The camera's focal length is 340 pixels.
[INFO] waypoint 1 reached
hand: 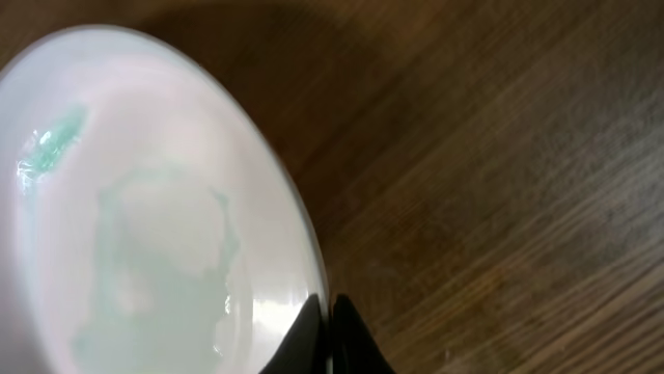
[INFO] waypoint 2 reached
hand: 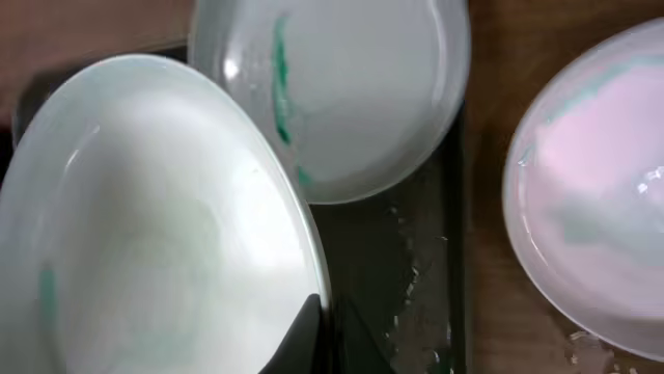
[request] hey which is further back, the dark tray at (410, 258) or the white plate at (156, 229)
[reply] The dark tray
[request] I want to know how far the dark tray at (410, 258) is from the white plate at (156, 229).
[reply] About 0.164m
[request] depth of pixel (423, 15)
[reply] About 0.204m
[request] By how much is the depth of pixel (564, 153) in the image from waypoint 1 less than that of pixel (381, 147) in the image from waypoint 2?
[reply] 0.110m
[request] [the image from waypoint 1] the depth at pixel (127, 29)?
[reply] About 0.139m
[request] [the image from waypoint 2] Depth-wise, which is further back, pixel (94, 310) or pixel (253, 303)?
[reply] Pixel (94, 310)
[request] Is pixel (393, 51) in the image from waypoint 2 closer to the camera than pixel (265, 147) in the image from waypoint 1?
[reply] Nope
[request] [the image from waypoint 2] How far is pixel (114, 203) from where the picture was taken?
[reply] About 0.143m
